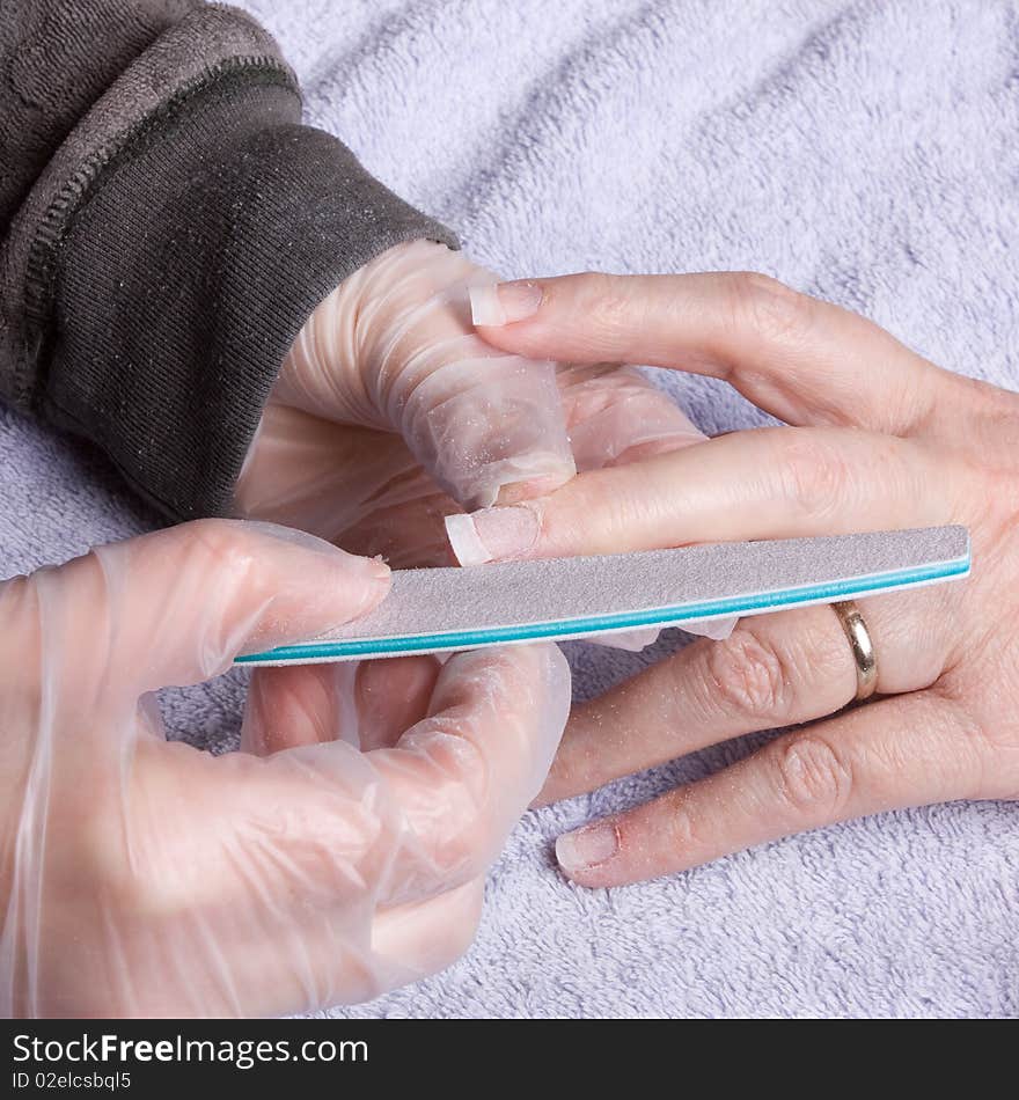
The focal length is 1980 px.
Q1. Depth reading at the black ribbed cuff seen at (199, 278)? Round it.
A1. 43 cm

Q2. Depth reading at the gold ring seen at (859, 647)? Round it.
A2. 43 cm

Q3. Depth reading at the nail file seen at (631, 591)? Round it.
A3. 38 cm

